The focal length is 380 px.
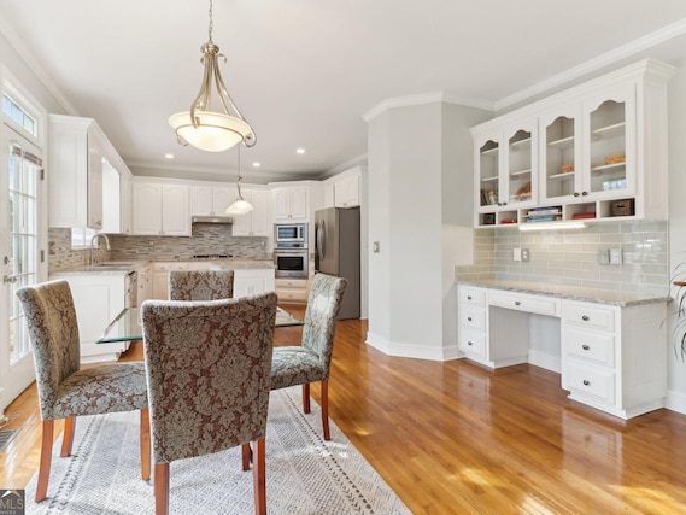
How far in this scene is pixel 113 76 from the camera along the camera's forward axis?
322 cm

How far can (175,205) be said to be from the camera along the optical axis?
21.4ft

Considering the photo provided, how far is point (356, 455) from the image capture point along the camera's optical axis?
6.74 feet

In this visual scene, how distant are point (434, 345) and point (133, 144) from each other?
4.83 m

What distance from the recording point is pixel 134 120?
14.1 ft

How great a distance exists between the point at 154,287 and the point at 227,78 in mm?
4057

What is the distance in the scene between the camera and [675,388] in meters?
2.65

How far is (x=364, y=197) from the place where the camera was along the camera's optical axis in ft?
18.6

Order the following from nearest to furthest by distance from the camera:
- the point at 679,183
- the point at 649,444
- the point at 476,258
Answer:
the point at 649,444, the point at 679,183, the point at 476,258

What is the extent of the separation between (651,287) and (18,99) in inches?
191

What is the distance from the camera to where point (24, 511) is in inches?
61.7

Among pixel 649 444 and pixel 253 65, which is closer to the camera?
pixel 649 444

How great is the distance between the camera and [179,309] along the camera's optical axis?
1.23 metres

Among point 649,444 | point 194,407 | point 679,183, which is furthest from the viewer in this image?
point 679,183

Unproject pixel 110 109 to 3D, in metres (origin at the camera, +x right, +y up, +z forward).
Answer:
(-2.47, 1.57, 3.96)

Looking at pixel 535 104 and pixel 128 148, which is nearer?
pixel 535 104

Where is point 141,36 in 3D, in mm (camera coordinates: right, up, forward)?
(-1412, 1544, 2620)

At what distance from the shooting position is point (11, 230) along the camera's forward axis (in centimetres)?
279

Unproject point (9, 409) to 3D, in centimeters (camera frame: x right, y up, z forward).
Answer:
(-230, -104, 255)

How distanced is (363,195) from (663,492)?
4521 mm

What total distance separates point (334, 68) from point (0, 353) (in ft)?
10.4

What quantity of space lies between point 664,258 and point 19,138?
4700 mm

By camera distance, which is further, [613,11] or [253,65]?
[253,65]
